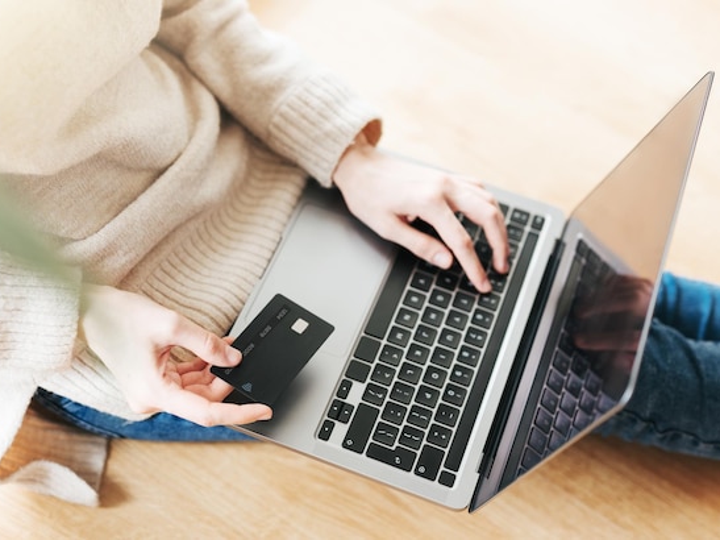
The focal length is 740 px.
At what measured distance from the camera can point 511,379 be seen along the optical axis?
0.64m

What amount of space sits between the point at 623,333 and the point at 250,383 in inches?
10.8

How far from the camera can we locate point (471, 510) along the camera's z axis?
1.95 ft

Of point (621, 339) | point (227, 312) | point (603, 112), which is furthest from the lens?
point (603, 112)

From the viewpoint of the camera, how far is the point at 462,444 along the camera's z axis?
60 cm

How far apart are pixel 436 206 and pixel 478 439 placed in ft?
0.67

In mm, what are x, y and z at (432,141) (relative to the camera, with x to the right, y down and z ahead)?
(82, -146, 850)

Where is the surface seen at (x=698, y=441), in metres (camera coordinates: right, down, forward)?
(0.31, 0.16, 0.68)

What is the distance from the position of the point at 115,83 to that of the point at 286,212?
0.19 meters

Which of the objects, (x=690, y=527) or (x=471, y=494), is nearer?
(x=471, y=494)

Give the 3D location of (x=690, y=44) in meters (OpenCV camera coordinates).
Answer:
(0.39, -0.27, 0.89)

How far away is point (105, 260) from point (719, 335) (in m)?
0.59

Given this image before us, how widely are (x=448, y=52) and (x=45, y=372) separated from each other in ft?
1.92

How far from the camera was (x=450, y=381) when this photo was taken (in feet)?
2.06

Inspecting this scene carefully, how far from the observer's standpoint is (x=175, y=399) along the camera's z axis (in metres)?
0.53

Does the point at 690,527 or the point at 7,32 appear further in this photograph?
the point at 690,527

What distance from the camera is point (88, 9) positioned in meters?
0.50

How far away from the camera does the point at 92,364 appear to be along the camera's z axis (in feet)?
1.92

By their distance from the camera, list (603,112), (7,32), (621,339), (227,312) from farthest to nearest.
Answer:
(603,112) > (227,312) > (621,339) > (7,32)

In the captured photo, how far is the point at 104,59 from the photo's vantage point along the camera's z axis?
0.52 metres

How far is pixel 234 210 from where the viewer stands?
2.26 ft

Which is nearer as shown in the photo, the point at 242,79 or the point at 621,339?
the point at 621,339

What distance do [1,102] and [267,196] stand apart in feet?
0.98
